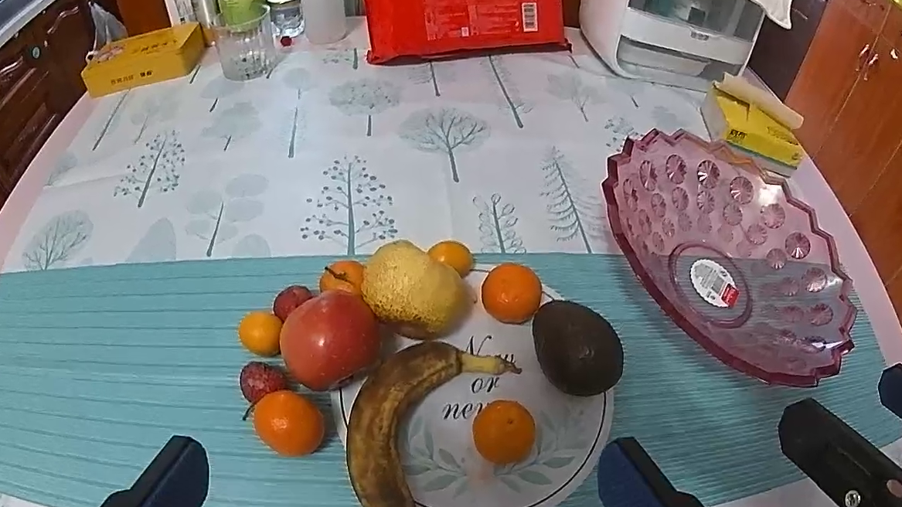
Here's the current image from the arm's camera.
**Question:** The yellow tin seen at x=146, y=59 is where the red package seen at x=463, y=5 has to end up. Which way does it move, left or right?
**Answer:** left

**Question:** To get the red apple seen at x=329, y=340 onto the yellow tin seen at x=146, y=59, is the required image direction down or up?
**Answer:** up

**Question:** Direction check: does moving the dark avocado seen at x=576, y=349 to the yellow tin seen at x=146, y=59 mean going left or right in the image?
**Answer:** left

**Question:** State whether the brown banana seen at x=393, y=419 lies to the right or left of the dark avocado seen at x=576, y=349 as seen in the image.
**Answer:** left

